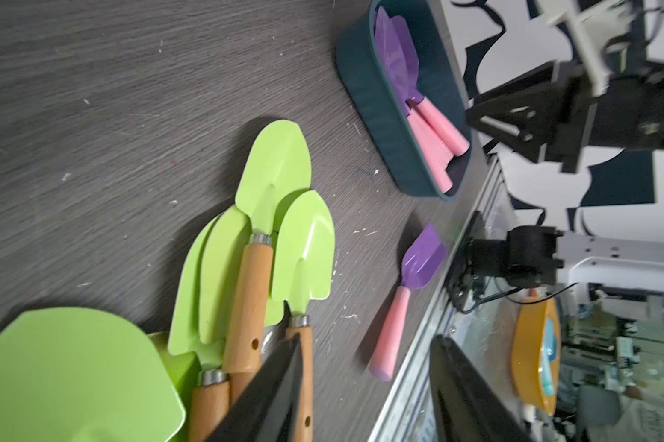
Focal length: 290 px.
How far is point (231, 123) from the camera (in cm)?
22.7
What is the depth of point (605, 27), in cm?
21.0
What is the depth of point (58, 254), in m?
0.151
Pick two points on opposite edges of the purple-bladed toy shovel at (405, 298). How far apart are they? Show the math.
Actual size: about 19.6 cm
Opposite edges: (372, 373), (435, 232)
Size in the image = sqrt((435 - 372)^2 + (373 - 232)^2) = 154 px
